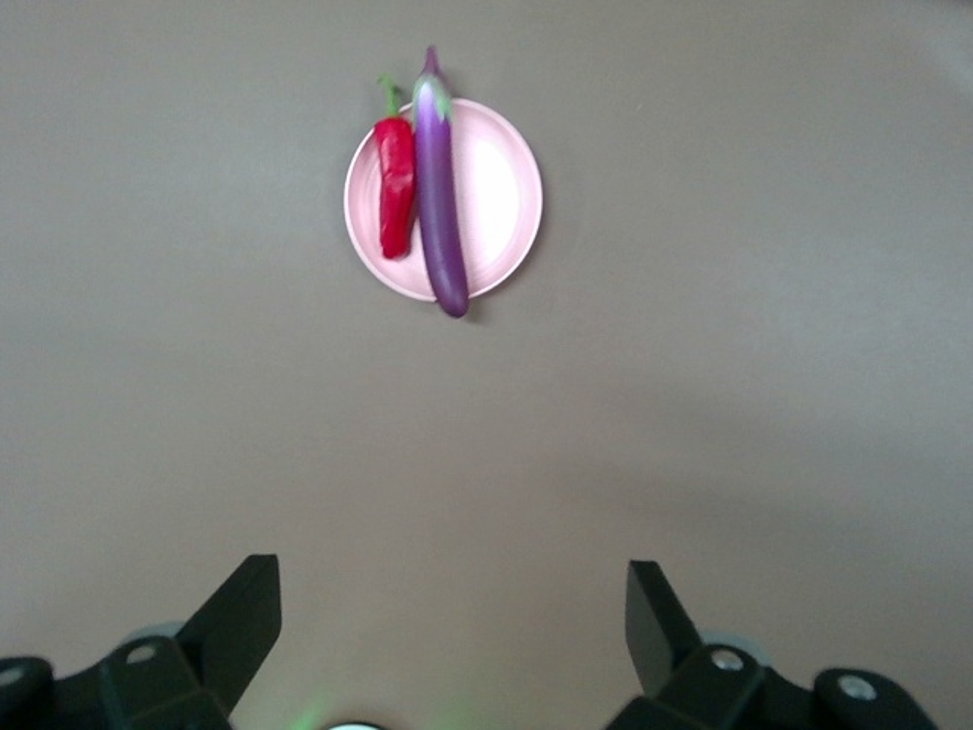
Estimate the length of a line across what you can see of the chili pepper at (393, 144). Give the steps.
Actual span ≈ 17.4 cm
Edge pixels: (390, 79), (400, 255)
Span in the image = √((400 − 390)² + (255 − 79)²) = 176 px
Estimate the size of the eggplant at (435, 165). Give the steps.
Actual span ≈ 24.3 cm
Edge pixels: (425, 60), (449, 313)
Span in the image = √((449 − 425)² + (313 − 60)²) = 254 px
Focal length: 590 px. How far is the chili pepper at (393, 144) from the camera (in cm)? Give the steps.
Depth = focal length × actual span / span in the image = 590 × 17.4 / 176 = 58.3 cm
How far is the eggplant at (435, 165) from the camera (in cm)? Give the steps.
Depth = focal length × actual span / span in the image = 590 × 24.3 / 254 = 56.4 cm
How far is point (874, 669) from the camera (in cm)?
64.2
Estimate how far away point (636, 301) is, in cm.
61.3
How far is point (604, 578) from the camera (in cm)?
64.8
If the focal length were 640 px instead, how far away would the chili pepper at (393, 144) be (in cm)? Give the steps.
Depth = focal length × actual span / span in the image = 640 × 17.4 / 176 = 63.3 cm
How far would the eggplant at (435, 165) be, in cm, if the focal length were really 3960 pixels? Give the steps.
Depth = focal length × actual span / span in the image = 3960 × 24.3 / 254 = 378.9 cm
